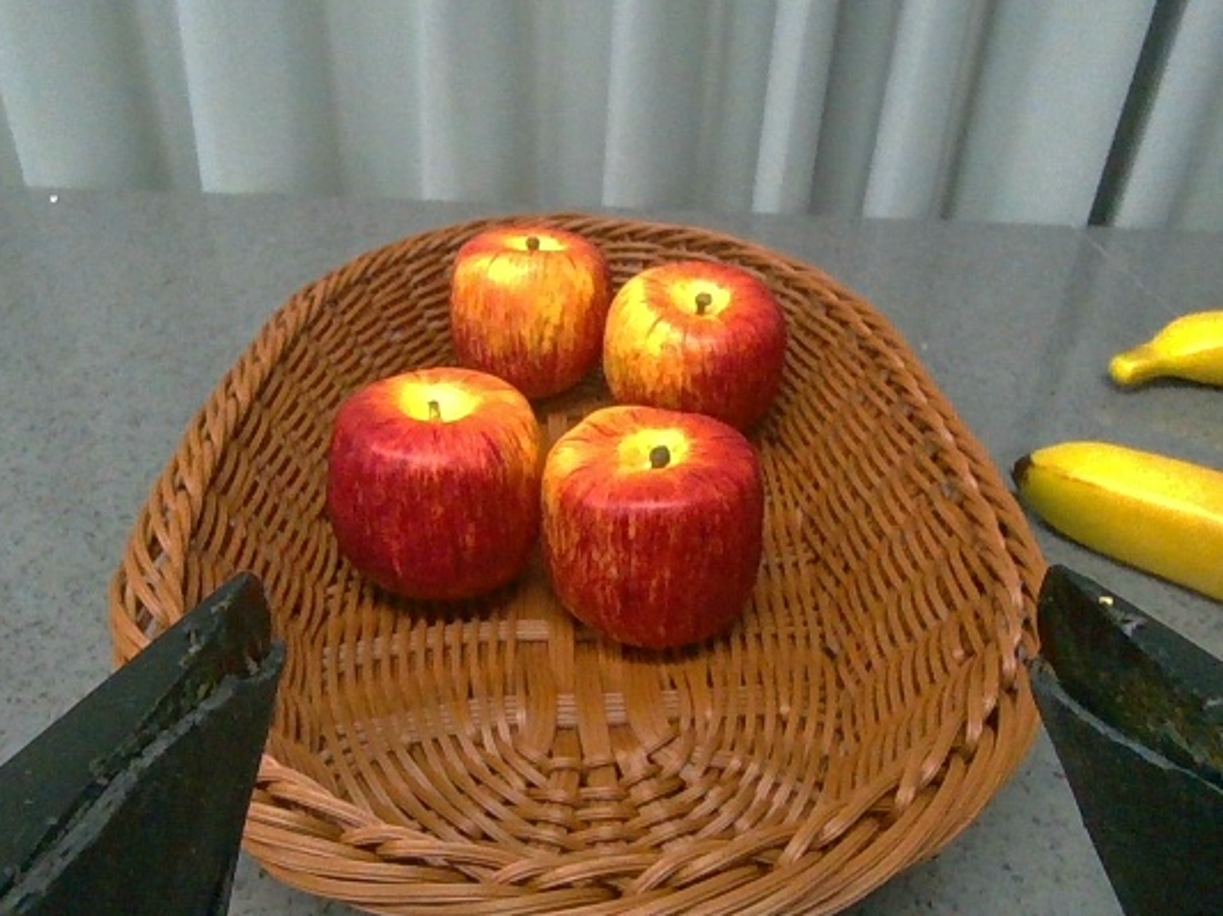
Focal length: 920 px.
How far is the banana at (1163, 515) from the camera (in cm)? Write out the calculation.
True span ≈ 4.2 cm
Opposite edges: (1142, 570), (1185, 462)
Apparent span = √((1185 - 1142)² + (570 - 462)²) = 116 px
Distance = focal length × true span / apparent span = 920 × 4.2 / 116 = 33.3 cm
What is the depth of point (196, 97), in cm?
64.5
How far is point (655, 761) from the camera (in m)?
0.24
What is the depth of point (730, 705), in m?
0.26
